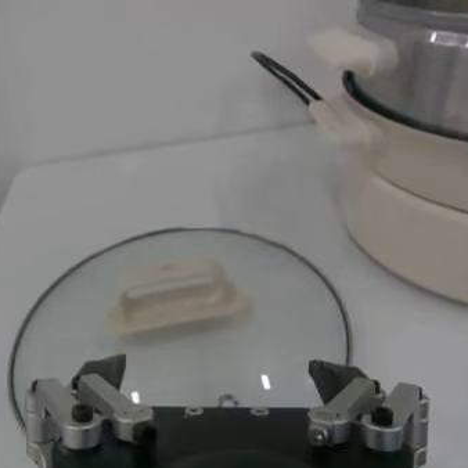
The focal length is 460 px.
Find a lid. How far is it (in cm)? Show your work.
Position in the image: (202, 301)
Edges: (24, 325), (345, 314)
Span in pixels = sqrt((345 - 24)^2 + (325 - 314)^2) = 321 px
Real span: about 27.6 cm
Depth = focal length * real span / span in pixels = 460 * 27.6 / 321 = 39.6 cm
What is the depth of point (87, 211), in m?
0.547
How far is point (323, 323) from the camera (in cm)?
36.5
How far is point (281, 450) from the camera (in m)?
0.143
